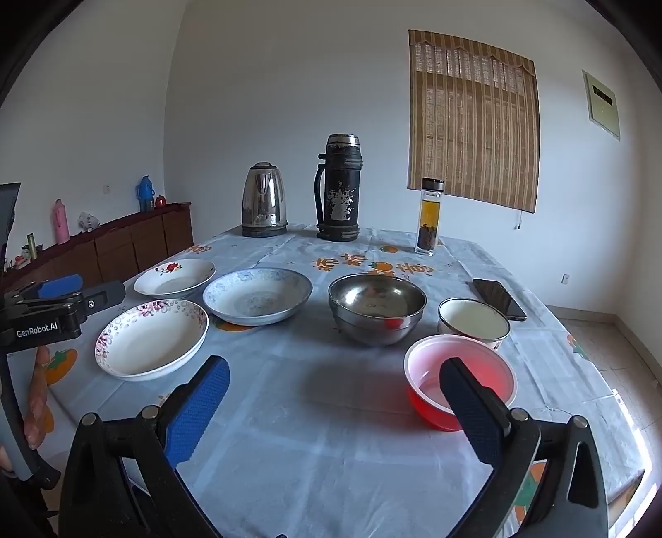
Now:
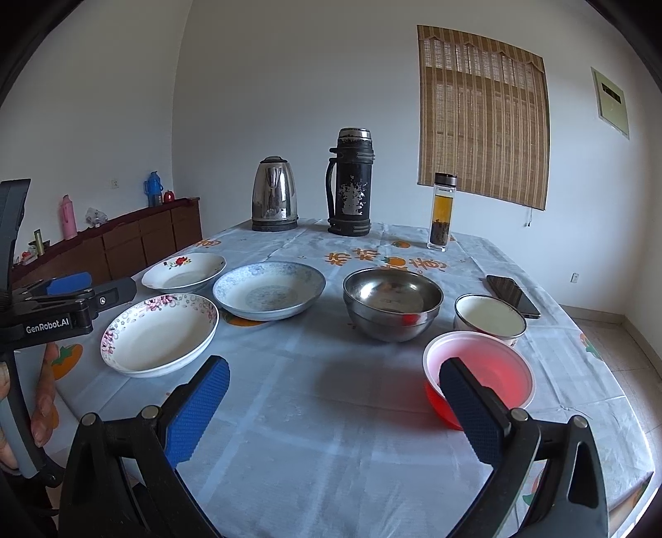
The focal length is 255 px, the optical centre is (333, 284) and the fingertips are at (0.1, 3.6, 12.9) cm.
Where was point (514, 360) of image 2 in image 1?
[496, 363]
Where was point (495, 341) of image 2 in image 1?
[477, 344]
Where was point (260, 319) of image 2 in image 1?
[249, 324]
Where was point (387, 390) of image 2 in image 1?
[370, 392]
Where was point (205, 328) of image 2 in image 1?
[196, 333]
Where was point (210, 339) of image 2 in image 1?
[201, 344]
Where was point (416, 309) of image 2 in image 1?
[399, 313]
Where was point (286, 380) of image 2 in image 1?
[274, 383]
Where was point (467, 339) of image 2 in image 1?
[450, 343]
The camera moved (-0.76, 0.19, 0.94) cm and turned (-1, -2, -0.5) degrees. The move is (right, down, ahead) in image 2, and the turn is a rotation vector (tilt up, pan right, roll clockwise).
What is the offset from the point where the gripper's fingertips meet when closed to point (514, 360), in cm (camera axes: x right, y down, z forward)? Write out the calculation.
In image 1: (496, 363)
Lens distortion: too large to triangulate
Depth ≈ 20.2 cm
Right of the camera ≈ 18.3 cm
Down from the camera ≈ 7.7 cm
Offset = (right, down, depth) − fingertips = (18.3, 7.7, 20.2) − (0.1, 3.6, 12.9) = (18.2, 4.1, 7.3) cm
If I closed now, would that point be between the fingertips? no
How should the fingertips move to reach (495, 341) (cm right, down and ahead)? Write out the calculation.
In image 1: (477, 344)
Lens distortion: too large to triangulate
Depth ≈ 22.5 cm
Right of the camera ≈ 17.1 cm
Down from the camera ≈ 6.0 cm
Offset = (right, down, depth) − fingertips = (17.1, 6.0, 22.5) − (0.1, 3.6, 12.9) = (17.0, 2.4, 9.6) cm
If I closed now, would that point be between the fingertips? no
